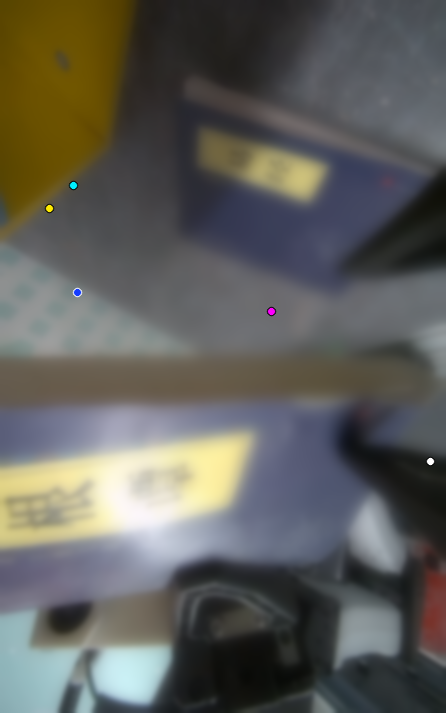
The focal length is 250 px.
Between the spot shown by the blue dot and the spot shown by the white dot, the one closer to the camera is the spot shown by the white dot.
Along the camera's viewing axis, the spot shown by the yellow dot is 32.7 cm out.
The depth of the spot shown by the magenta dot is 35.2 cm.
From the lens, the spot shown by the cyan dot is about 28.6 cm away.
